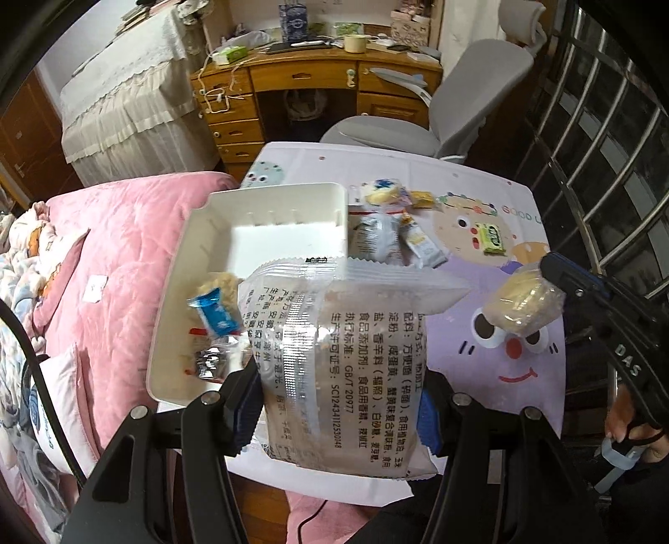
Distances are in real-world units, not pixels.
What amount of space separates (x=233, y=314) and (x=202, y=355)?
78 mm

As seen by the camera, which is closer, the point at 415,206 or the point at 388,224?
the point at 388,224

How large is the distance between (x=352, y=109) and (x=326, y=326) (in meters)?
1.600

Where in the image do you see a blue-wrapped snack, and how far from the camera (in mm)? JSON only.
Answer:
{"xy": [215, 316], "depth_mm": 322}

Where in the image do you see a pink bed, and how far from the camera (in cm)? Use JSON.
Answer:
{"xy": [138, 234], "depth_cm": 62.4}

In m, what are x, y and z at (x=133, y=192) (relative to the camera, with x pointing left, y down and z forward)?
(0.753, -0.345, 0.707)

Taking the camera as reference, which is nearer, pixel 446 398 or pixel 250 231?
pixel 446 398

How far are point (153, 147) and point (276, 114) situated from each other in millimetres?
788

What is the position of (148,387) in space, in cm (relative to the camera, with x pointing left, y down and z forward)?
(22.8, 12.7, 23.9)

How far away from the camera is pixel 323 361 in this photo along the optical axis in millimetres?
92

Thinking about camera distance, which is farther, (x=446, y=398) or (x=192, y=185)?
(x=192, y=185)

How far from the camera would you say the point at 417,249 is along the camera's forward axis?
37.8 cm

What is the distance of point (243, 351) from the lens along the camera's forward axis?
340mm

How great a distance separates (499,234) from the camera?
0.391 meters

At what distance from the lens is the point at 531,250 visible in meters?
0.396

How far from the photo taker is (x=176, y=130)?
1.032m

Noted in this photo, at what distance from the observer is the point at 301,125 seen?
138.3 centimetres

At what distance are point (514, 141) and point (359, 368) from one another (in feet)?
3.271

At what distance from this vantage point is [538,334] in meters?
0.327
